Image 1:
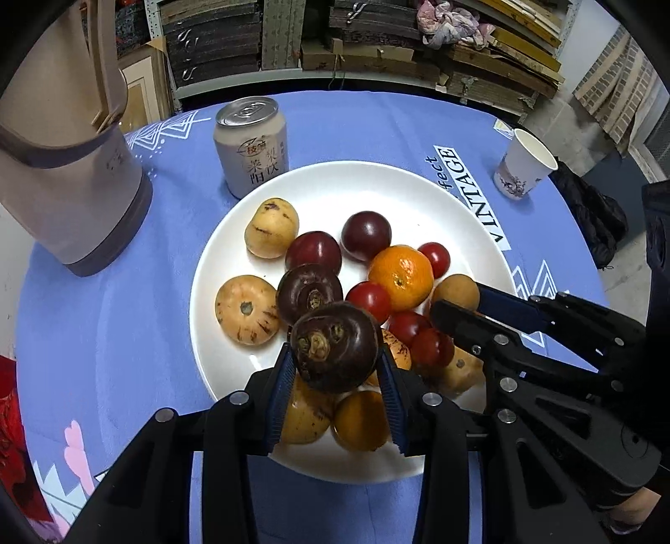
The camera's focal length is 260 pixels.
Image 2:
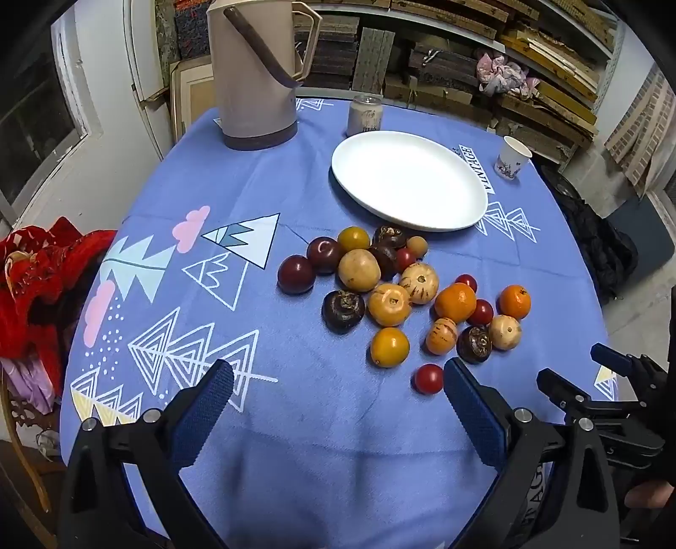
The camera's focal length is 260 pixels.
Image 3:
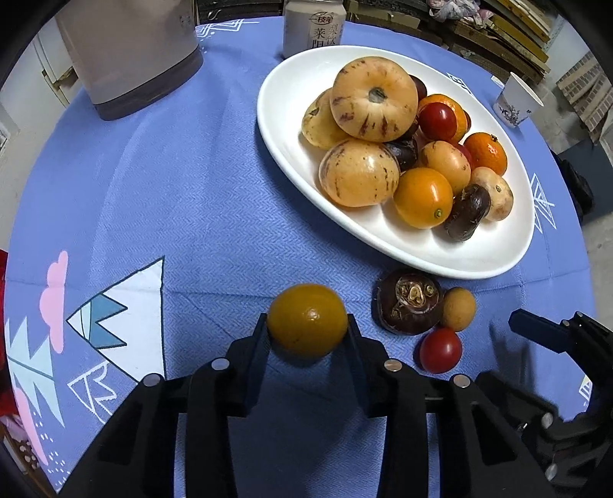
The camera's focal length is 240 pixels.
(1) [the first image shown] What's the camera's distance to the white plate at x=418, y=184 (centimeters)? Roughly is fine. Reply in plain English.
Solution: 22 cm from the camera.
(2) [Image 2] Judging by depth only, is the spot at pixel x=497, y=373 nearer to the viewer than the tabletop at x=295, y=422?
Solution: No.
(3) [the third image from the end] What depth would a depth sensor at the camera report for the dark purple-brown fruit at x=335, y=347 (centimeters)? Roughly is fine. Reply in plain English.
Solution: It's roughly 10 cm from the lens.
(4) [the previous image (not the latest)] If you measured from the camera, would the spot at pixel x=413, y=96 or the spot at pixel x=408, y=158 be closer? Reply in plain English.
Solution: The spot at pixel x=408, y=158 sits closer.
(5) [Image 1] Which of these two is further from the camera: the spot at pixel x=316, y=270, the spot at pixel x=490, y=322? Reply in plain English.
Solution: It would be the spot at pixel x=316, y=270.
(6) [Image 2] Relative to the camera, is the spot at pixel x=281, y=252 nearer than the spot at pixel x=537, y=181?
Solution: Yes.
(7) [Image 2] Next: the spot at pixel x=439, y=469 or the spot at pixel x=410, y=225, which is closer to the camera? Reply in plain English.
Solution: The spot at pixel x=439, y=469 is closest.
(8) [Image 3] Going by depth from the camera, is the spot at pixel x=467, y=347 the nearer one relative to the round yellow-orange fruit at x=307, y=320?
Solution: No.
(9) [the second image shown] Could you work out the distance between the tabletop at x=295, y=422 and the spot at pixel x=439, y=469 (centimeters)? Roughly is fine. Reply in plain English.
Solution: Looks like 15 cm.
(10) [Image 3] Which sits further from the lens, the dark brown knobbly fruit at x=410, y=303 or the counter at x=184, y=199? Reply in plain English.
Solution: The more distant is the counter.
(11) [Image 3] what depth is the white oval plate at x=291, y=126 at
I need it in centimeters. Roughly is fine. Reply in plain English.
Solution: I'd say 15 cm.
